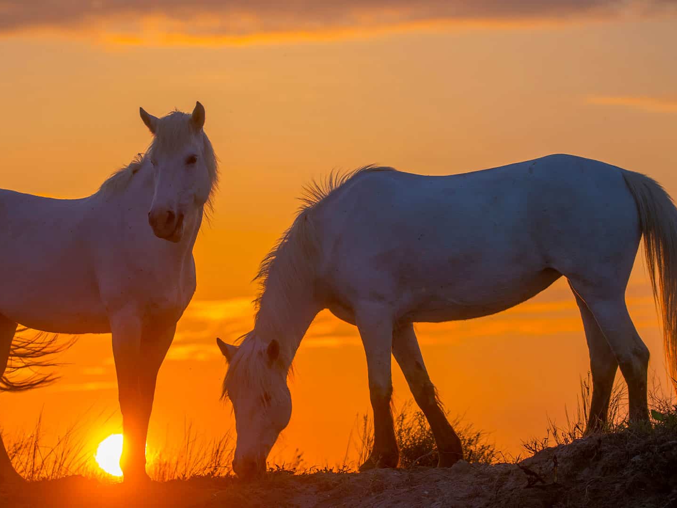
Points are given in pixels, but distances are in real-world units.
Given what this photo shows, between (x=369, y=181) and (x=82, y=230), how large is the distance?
8.19ft

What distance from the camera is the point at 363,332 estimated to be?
14.4m

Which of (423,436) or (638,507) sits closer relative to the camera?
(638,507)

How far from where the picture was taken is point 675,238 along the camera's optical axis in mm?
14187

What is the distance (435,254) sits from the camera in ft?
47.7

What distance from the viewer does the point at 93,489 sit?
1307 centimetres

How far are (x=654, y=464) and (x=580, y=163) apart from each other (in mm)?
5308

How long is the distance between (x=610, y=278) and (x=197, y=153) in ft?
10.8

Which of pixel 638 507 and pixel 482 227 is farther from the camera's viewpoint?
pixel 482 227

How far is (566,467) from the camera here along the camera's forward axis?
10.3m

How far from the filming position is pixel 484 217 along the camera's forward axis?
47.5 feet

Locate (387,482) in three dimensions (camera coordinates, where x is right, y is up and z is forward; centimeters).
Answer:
(32, -148, 1195)

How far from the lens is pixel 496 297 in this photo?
14661mm

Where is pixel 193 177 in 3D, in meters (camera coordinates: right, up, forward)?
(-1.02, 0.53, 12.93)

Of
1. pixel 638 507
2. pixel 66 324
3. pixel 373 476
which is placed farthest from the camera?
pixel 66 324

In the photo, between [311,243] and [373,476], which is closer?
[373,476]

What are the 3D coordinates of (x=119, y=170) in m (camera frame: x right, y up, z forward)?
(-1.74, 0.67, 14.66)

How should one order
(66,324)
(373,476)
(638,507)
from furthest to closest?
(66,324) > (373,476) > (638,507)

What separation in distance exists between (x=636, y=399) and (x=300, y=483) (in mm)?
2562

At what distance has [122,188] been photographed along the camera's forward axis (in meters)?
14.3

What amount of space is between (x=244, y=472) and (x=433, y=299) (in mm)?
2323

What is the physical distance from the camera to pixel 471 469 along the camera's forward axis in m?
11.9

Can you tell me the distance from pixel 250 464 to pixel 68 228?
8.64 ft
